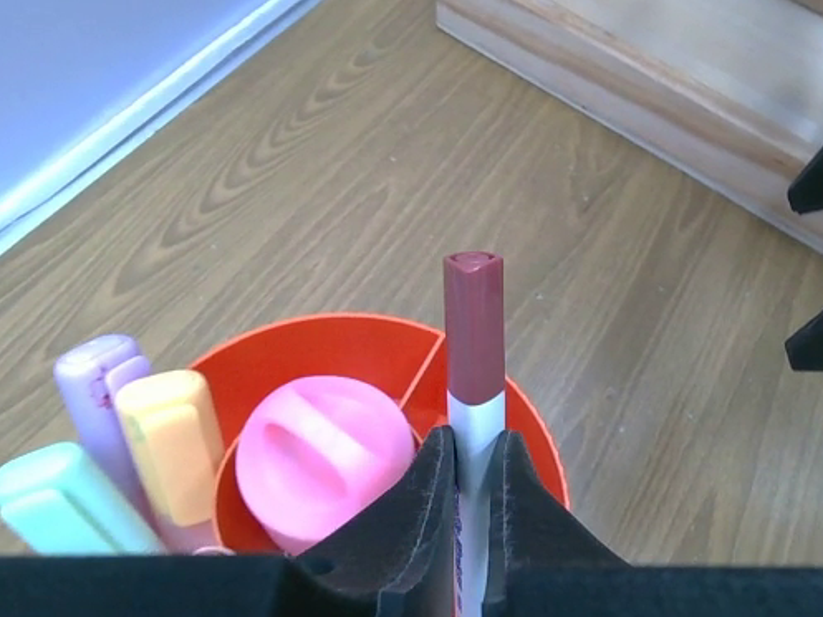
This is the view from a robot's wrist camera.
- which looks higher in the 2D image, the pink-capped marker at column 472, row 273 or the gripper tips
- In the 2D image, the pink-capped marker at column 472, row 273 appears higher than the gripper tips.
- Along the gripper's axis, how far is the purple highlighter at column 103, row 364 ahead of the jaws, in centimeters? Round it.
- Looks like 3 cm.
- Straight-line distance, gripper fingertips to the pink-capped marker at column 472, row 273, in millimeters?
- My estimate: 43 mm.
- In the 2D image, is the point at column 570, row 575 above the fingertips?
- No.
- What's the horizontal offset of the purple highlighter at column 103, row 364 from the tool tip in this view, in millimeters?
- Maybe 106 mm to the left.
